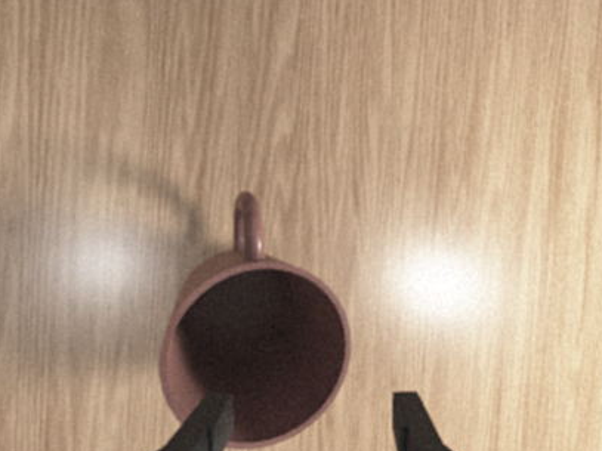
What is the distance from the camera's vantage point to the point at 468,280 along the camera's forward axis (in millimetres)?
322

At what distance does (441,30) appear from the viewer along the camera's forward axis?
1.039 ft

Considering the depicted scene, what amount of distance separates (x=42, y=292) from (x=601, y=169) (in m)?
0.524

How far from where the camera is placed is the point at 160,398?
0.258m

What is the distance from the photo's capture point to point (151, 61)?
261mm

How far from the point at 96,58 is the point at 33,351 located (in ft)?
0.612

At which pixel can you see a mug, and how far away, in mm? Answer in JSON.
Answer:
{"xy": [255, 339], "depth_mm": 270}

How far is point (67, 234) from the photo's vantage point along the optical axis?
248 mm

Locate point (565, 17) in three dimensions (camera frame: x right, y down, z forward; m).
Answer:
(0.281, -0.217, 0.354)

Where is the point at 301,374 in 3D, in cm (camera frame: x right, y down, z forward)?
(0.3, 9.1, 21.3)

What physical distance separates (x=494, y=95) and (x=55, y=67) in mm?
346

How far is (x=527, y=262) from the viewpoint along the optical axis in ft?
1.116

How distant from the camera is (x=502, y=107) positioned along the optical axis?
1.093 feet

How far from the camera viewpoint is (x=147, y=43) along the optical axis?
0.261m
